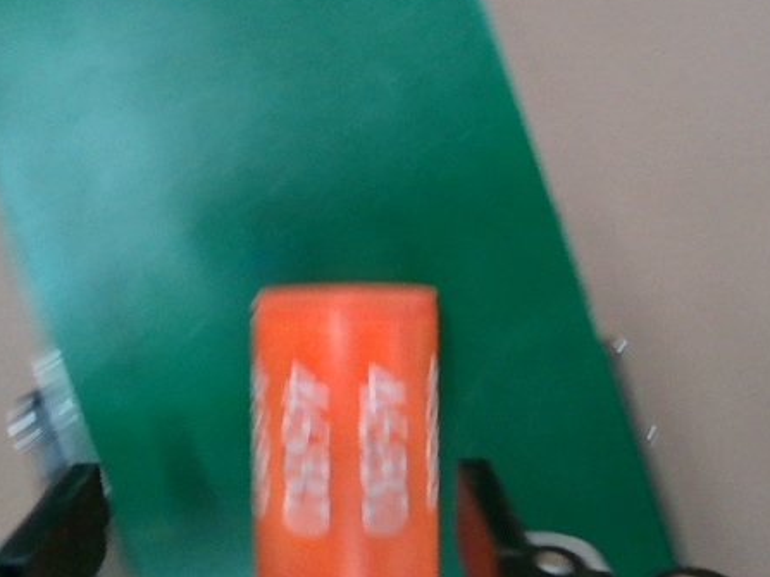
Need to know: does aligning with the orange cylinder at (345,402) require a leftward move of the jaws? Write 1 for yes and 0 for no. 0
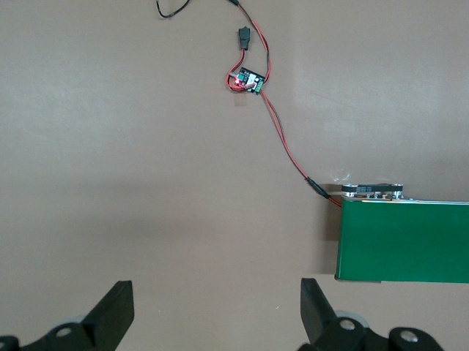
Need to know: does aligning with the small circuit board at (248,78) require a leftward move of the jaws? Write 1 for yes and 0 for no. 0
